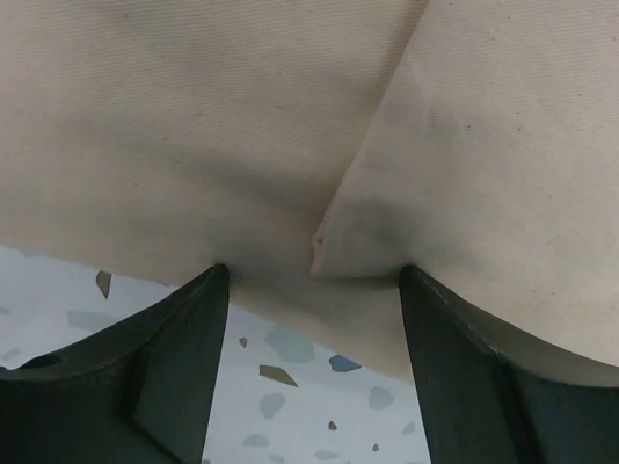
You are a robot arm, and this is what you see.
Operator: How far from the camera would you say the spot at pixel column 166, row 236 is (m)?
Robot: ~0.150 m
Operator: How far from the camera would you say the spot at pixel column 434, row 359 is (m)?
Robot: ~0.107 m
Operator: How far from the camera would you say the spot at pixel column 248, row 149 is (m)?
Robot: ~0.131 m
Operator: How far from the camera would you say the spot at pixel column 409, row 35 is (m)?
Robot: ~0.115 m
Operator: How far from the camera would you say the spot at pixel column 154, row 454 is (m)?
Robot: ~0.084 m
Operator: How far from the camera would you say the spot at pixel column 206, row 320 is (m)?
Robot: ~0.120 m
